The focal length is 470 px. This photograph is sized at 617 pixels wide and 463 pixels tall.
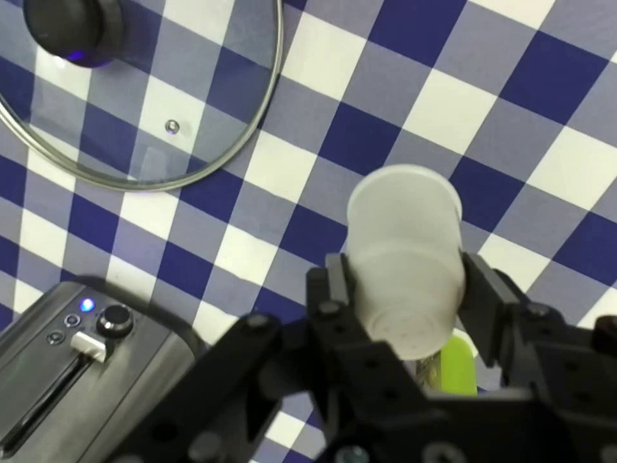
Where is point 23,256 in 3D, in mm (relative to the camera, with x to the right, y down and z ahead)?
(-264, 23, 441)

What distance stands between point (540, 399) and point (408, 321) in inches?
2.11

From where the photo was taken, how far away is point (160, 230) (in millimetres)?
393

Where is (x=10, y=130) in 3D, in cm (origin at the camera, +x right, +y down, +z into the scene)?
(-24.0, -8.2, 38.4)

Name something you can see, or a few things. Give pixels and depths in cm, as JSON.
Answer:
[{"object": "salt cellar", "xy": [406, 257], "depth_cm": 14.7}]

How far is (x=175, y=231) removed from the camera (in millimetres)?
390

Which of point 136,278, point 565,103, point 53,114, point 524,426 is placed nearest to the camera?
point 524,426

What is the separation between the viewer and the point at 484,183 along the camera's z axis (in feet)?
1.024

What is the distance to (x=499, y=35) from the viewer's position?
275 millimetres

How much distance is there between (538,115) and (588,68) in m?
0.035

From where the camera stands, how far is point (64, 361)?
0.342m

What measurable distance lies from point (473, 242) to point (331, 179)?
0.110 metres

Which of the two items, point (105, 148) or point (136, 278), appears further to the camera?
point (136, 278)

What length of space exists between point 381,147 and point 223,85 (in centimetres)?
11.7

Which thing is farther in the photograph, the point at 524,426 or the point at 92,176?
the point at 92,176

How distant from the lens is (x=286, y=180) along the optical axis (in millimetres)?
346

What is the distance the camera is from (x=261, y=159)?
34.4 cm

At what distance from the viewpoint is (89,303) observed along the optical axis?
392 millimetres
